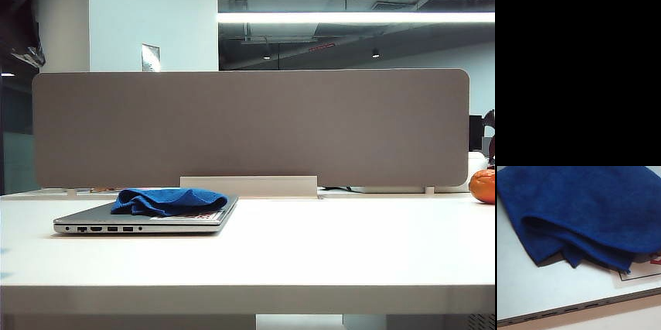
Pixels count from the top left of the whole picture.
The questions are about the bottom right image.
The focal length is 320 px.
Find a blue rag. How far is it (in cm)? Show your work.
Position in the image: (592, 194)
Edge pixels: (522, 245), (651, 170)
Size in pixels = √((651 − 522)² + (245 − 170)²) = 149 px
True size ≈ 16.2 cm
Depth = focal length × true size / size in pixels = 320 × 16.2 / 149 = 34.8 cm
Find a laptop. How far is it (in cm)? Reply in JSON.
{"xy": [508, 266], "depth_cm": 33.5}
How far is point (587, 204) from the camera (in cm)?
32.9
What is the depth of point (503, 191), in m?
0.36
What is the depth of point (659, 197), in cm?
32.6
